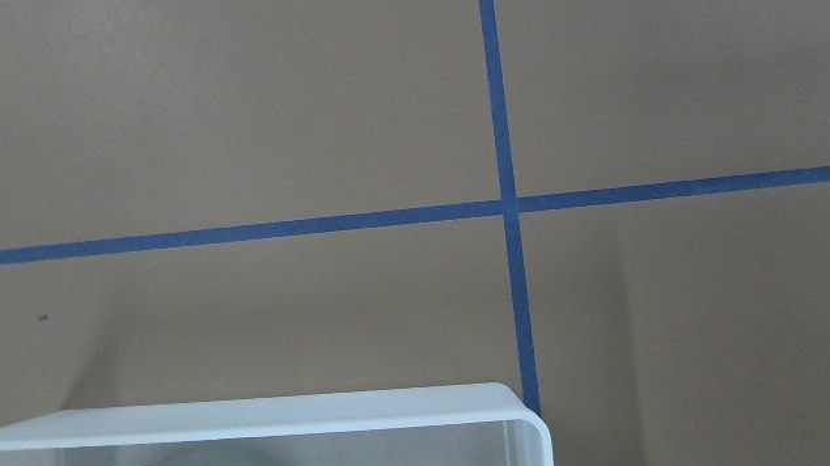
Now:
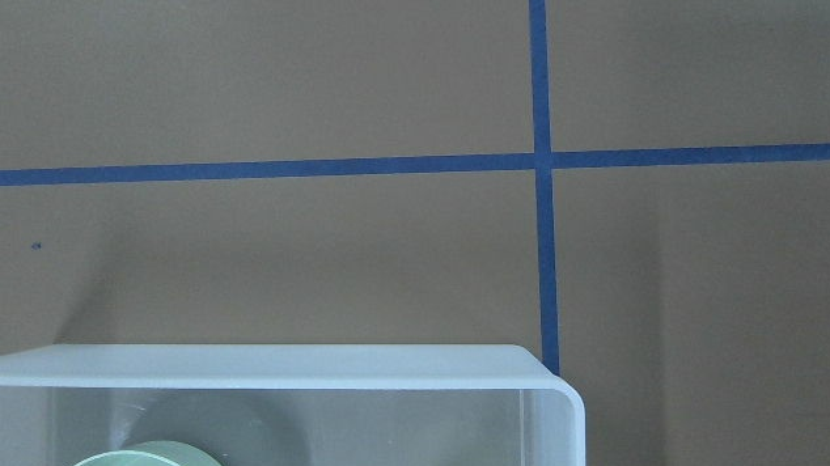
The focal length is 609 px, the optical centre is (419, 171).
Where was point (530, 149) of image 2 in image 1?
[497, 196]
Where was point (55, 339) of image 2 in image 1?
[62, 406]
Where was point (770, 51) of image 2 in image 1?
[709, 92]
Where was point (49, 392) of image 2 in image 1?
[58, 457]
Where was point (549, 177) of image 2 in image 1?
[516, 221]
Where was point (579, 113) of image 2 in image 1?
[539, 160]
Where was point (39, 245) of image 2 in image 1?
[46, 317]
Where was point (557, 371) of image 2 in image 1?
[535, 404]
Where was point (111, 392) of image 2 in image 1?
[118, 451]
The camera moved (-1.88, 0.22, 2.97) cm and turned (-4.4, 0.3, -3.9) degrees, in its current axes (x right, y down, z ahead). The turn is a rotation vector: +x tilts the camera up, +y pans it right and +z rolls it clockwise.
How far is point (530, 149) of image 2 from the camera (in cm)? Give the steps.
Same point in image 1: (497, 196)
Lens distortion: small
Without the rotation = (497, 196) rotated by (4.4, -0.3, 3.9) degrees = (493, 154)
Parallax in x = 493 - 530 = -37 px
Pixels from centre = 493 - 419 = 74 px
Depth = (focal length * move right - pixels from centre * move ahead) / parallax = (609 * (-1.88) - 74 * 2.97) / (-37) = (-1144.92 - 219.78) / (-37) = -1364.7 / (-37) = 36.9 cm
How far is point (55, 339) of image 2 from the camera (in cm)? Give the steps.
Same point in image 1: (62, 406)
Lens distortion: small
Without the rotation = (62, 406) rotated by (4.4, -0.3, 3.9) degrees = (53, 330)
Parallax in y = 330 - 339 = -9 px, too small to triangulate
Depth: about 38.2 cm
